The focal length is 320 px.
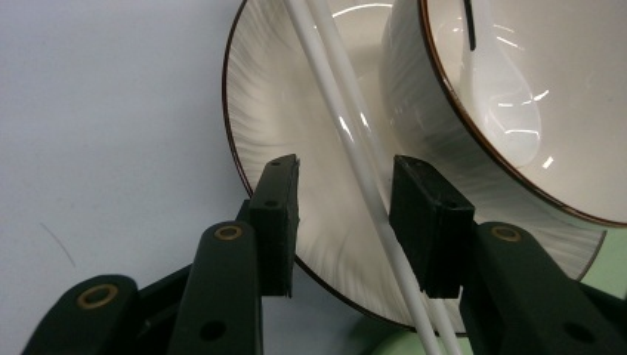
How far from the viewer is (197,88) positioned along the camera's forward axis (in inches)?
5.62

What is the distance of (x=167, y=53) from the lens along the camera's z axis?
5.64 inches

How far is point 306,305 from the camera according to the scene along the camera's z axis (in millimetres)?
132

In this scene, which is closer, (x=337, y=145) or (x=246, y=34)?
(x=246, y=34)

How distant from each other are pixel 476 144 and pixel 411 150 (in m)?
0.018

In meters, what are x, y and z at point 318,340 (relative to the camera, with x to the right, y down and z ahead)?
(0.002, 0.066, 0.130)

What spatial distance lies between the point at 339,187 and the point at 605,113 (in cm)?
11.3

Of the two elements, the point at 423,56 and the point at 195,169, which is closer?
the point at 423,56

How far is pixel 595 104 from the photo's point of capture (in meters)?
0.133

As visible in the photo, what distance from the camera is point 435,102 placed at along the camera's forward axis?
3.33 inches

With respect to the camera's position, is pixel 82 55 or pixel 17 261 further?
pixel 82 55

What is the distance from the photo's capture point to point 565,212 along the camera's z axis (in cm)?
8.2

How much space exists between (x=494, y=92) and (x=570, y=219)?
0.064 metres

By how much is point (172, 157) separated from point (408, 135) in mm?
95

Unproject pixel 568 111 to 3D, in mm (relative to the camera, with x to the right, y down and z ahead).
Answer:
(111, -29, 138)

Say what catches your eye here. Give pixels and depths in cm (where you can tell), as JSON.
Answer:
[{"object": "white chopsticks", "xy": [348, 139]}, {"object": "plate", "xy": [259, 111], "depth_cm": 12.9}, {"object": "bowl", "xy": [518, 89], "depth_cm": 13.7}]

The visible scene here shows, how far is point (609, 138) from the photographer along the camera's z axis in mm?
127

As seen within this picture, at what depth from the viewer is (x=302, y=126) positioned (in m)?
0.142
